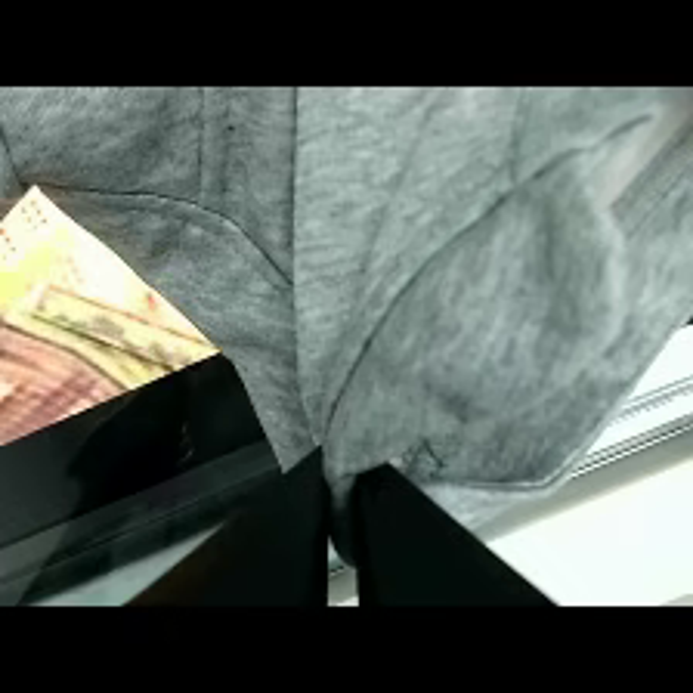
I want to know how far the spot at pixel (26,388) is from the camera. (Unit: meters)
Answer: 0.237
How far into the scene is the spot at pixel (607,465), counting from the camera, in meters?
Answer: 0.265
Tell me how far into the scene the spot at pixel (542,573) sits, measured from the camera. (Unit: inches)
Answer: 10.9
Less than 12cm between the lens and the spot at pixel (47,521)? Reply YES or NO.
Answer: NO.
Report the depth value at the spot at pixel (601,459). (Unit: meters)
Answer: 0.264
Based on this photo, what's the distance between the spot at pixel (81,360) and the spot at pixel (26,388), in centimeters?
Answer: 2.1
